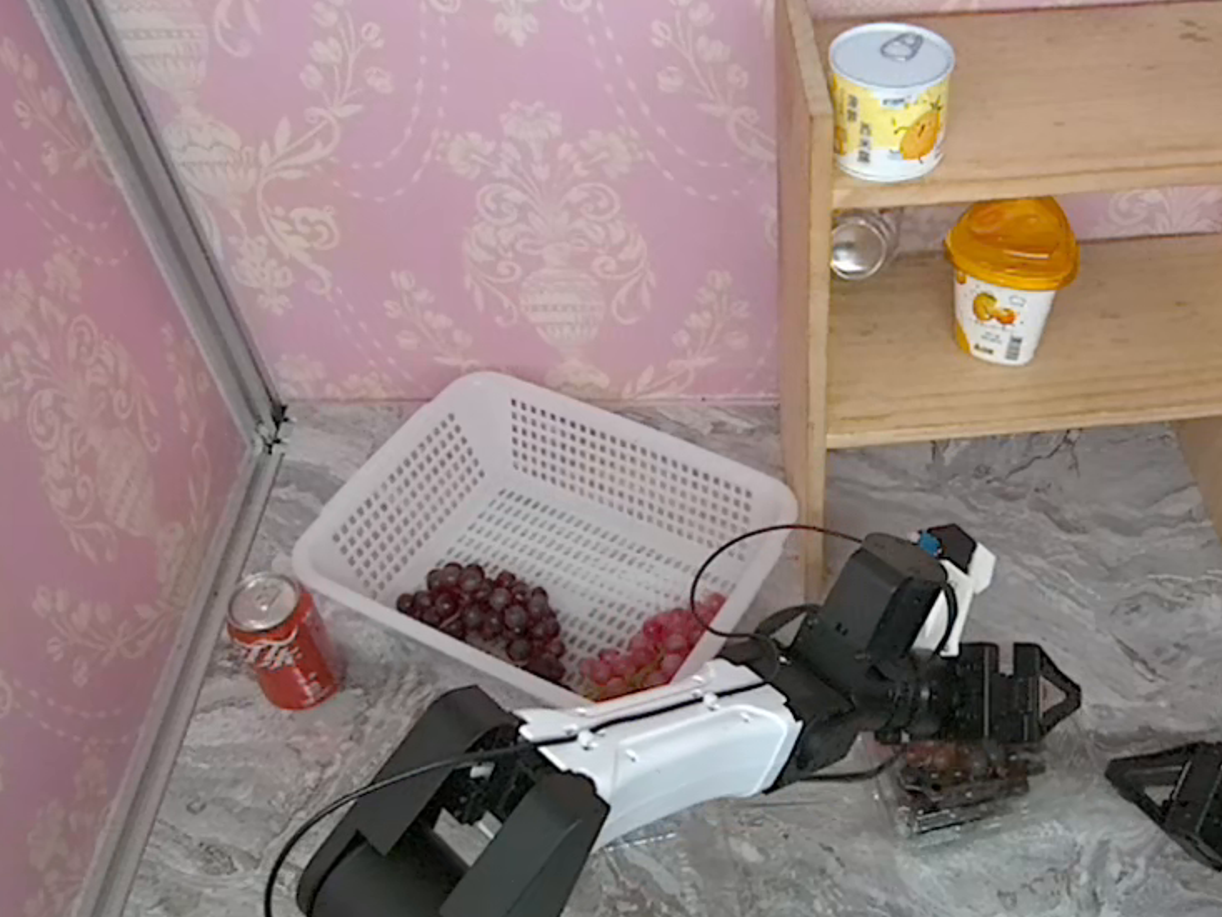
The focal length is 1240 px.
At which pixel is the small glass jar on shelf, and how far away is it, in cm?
(862, 239), 96.4 cm
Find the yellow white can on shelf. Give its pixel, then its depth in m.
(889, 112), 0.722 m
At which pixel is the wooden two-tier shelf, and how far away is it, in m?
(1159, 220), 1.095 m
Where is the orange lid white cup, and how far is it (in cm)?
(1009, 259), 89.5 cm
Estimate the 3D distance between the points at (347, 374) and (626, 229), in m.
0.346
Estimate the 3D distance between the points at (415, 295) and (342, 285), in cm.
6.6
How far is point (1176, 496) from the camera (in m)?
1.168
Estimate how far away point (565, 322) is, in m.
1.188
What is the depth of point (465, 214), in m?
1.091
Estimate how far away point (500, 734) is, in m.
0.547
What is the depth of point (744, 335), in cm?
119.6
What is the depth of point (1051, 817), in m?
0.962
